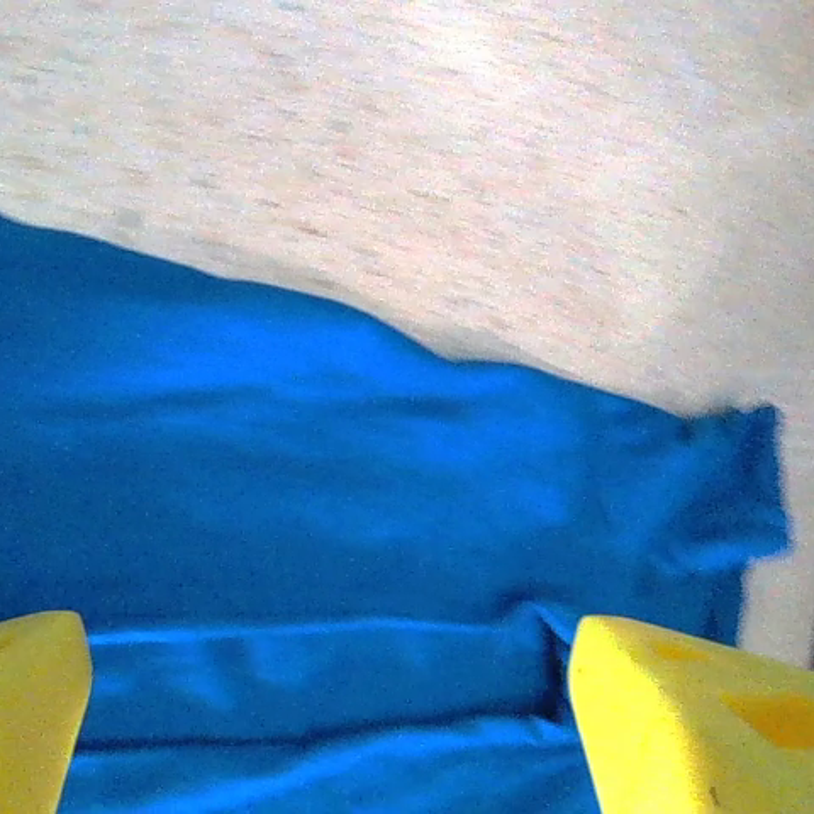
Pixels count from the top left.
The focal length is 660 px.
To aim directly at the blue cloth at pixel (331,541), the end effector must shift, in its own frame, down.
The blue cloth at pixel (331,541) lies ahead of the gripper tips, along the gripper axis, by 11.8 cm.
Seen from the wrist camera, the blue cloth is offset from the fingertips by 0.1 cm right.
